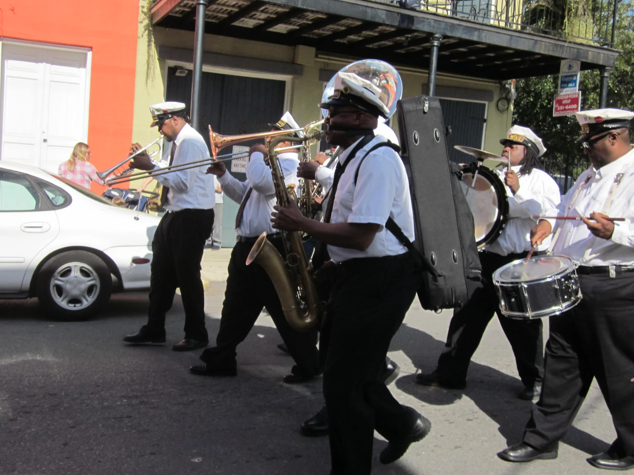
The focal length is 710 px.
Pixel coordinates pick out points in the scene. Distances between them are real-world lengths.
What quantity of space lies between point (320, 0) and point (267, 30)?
80.4 inches

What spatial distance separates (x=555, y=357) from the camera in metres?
3.93

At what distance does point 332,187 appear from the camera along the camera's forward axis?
3318 mm

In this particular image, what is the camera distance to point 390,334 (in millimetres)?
3184

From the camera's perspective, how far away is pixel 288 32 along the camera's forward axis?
1177cm

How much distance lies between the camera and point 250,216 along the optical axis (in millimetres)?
5003

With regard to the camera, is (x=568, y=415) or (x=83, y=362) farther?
(x=83, y=362)

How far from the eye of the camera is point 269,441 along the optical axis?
3.97 metres

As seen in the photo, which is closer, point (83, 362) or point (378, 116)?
point (378, 116)

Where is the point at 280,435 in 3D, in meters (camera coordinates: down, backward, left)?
(1.13, -4.06, 0.21)

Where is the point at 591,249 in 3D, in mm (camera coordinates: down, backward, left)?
(67, -3817, -1475)

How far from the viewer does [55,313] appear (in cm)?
643

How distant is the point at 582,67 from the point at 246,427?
11.9 meters

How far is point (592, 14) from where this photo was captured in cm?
1286

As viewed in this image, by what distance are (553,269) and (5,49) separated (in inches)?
370

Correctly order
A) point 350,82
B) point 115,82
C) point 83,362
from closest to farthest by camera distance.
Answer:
point 350,82, point 83,362, point 115,82

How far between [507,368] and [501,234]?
1.55 metres

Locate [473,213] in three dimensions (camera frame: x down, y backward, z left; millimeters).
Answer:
(-166, -4800, -1058)

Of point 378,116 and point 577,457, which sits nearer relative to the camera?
point 378,116

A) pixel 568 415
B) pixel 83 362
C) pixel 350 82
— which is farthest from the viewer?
pixel 83 362

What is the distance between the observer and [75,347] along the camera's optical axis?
219 inches

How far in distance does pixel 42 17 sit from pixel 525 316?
362 inches

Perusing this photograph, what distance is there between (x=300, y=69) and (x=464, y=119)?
3996 mm
